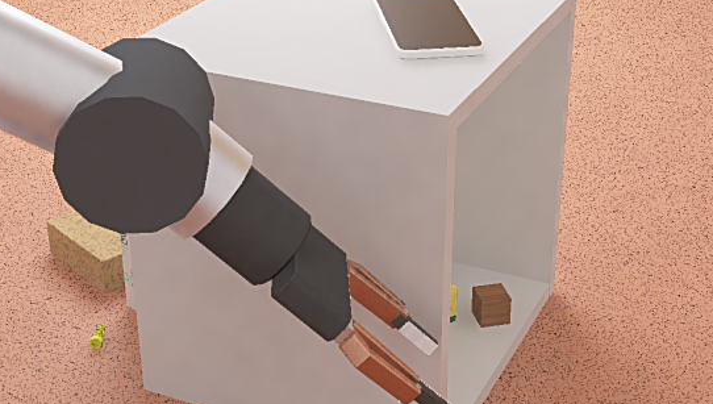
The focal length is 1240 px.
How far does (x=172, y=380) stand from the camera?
1.14 metres

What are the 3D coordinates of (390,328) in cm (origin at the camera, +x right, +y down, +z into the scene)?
(2.7, 10.2, 100.2)

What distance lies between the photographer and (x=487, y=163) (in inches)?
49.63

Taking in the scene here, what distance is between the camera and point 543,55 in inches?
46.56

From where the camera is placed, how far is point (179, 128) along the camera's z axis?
78.8cm

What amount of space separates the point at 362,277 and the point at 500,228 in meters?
0.37

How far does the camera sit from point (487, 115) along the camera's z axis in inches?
48.69

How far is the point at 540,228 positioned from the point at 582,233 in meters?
0.17

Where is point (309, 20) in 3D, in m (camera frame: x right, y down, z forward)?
(-0.041, -0.158, 1.079)

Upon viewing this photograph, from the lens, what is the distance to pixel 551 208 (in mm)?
1250

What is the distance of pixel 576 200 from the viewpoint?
1.49 metres

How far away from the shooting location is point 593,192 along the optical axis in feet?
4.95

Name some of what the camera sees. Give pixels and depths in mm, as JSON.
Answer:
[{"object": "phone", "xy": [426, 25], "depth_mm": 1042}, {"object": "block", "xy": [491, 305], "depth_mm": 1208}]
